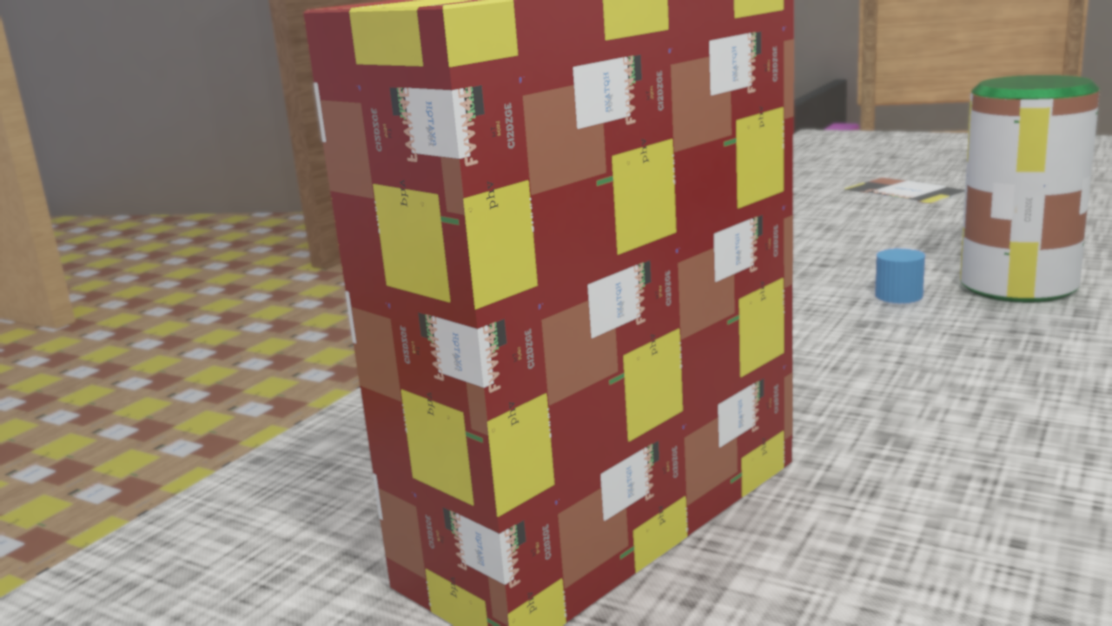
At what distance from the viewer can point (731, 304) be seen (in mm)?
379

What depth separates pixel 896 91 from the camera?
6.904 feet

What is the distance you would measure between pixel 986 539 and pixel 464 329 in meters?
0.213

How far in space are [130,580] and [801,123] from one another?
2.780 m

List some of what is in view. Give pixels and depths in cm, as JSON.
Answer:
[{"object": "card", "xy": [906, 189], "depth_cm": 86.0}, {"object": "can", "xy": [1028, 186], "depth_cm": 56.7}]

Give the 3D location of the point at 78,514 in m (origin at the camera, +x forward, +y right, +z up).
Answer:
(1.813, -0.843, -0.355)

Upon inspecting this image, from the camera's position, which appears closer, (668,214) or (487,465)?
(487,465)

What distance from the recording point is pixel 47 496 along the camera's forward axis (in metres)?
1.884

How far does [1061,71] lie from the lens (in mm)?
2023

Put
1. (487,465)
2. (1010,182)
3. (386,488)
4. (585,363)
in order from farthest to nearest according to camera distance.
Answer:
(1010,182)
(386,488)
(585,363)
(487,465)

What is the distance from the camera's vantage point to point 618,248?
1.072 ft

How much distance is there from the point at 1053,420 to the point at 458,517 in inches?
11.15

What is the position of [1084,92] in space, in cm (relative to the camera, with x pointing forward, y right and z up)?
(55.2, 28.4, 11.8)

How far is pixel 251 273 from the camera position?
3.184 meters

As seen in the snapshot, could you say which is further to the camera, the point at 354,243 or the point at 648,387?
the point at 648,387

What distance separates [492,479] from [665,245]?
99 mm

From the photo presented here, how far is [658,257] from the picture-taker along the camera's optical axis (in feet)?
1.124

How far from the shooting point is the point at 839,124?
101.46 inches
